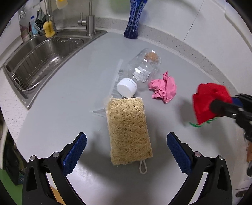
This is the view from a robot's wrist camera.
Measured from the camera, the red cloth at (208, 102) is 10cm away.
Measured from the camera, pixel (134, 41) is 30cm away.
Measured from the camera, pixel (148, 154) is 13cm away.
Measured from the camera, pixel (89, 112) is 16cm away.
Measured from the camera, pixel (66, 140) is 13cm away.
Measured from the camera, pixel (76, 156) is 8cm away.
